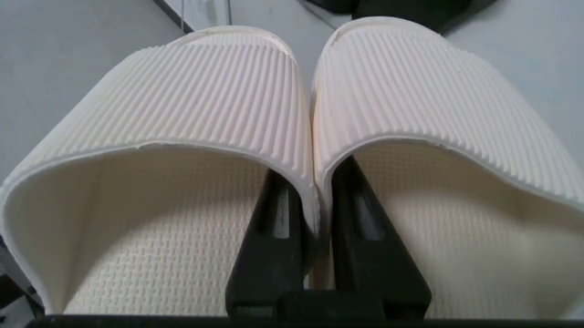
**More than 20 inches between the camera and the spot at (172, 30)?
(A) Yes
(B) No**
(A) Yes

